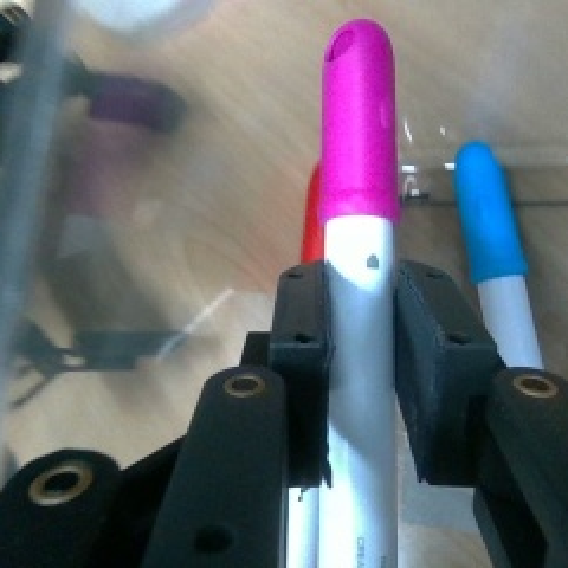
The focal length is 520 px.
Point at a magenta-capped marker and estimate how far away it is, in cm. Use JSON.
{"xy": [360, 112], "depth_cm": 10.8}
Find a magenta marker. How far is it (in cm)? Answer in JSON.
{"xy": [360, 211], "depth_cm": 10.2}
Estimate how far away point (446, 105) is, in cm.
19.3
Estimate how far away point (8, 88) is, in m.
0.182
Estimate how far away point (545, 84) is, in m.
0.183
